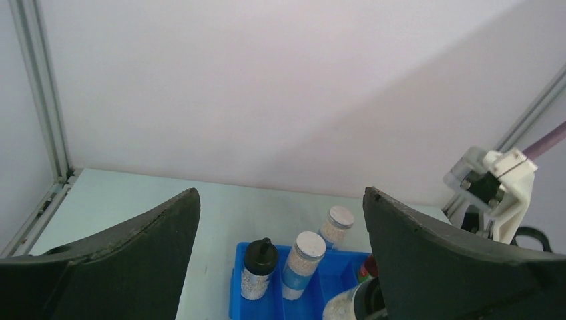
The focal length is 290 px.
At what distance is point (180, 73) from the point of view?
0.610 m

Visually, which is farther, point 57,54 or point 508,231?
point 57,54

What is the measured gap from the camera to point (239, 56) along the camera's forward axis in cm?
60.4

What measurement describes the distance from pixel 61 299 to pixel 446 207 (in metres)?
1.152

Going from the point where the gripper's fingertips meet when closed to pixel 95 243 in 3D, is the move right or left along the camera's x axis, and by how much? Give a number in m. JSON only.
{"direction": "left", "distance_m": 0.050}

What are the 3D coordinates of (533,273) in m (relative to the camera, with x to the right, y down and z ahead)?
(0.044, 0.020, 0.050)

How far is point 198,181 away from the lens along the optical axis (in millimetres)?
790

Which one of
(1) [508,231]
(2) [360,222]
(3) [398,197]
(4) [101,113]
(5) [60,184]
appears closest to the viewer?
(1) [508,231]

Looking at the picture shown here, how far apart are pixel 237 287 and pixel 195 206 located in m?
0.404

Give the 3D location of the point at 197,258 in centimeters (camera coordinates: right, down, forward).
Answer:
(-18.5, 20.6, 60.4)

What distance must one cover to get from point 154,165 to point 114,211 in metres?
0.153

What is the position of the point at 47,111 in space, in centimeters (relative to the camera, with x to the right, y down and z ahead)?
(-50.0, -10.4, 59.7)

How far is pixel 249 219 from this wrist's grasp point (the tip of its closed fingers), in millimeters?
601

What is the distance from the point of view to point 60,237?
0.559 meters

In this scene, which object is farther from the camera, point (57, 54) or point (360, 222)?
point (360, 222)

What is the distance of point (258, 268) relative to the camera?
502 mm

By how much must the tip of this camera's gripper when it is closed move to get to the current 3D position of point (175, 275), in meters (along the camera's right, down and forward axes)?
(-0.042, 0.028, -0.035)

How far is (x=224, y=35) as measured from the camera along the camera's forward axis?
0.573 meters

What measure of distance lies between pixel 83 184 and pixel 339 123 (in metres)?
0.640

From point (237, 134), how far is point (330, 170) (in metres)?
0.291

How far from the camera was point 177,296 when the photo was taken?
11.6 cm

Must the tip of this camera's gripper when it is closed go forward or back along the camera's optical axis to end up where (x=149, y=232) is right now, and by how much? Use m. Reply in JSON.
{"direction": "back", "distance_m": 0.058}

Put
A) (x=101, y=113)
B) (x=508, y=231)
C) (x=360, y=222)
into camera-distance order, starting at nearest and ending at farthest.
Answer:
1. (x=508, y=231)
2. (x=101, y=113)
3. (x=360, y=222)

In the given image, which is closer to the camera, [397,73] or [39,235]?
[39,235]

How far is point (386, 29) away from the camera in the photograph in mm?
605

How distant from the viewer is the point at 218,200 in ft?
2.466

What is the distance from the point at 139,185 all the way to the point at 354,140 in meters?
0.571
